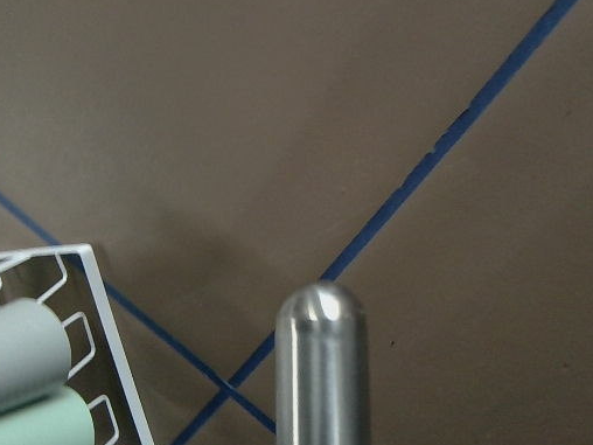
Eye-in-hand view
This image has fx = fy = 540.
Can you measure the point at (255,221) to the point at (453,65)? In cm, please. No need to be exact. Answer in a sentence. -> Going straight from the point at (255,221) to the point at (453,65) covers 17 cm.
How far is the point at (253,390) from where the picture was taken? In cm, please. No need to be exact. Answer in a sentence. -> The point at (253,390) has a depth from the camera of 46 cm.
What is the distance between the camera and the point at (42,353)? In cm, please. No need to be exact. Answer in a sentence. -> In camera coordinates, the point at (42,353) has a depth of 33 cm.
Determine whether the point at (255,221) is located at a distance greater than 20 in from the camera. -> No
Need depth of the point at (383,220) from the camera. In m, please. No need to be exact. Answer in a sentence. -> The depth of the point at (383,220) is 0.37 m.
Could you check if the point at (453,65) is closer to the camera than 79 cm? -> Yes
